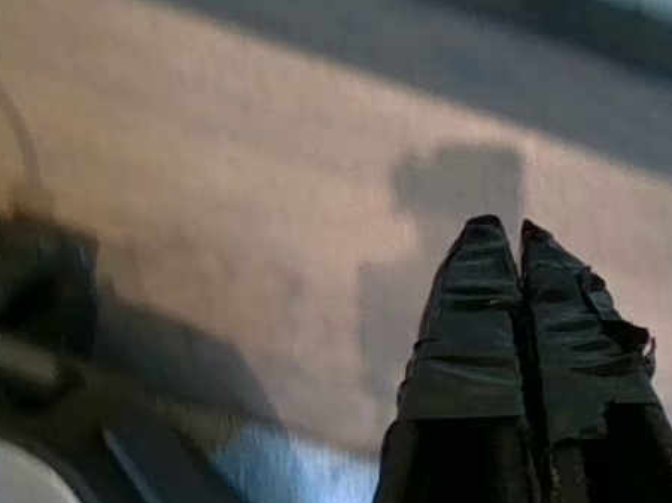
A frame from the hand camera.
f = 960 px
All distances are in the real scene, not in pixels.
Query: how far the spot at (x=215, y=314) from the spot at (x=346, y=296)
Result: 8.0 centimeters
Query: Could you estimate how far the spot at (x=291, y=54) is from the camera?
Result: 54.5 centimeters
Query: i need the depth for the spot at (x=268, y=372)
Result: 58.0 centimeters
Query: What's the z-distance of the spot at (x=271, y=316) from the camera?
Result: 57.4 centimeters
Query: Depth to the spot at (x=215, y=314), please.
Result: 58.1 centimeters
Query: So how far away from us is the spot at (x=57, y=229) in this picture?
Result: 59.0 centimeters
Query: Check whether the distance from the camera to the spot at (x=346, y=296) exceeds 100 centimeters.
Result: no
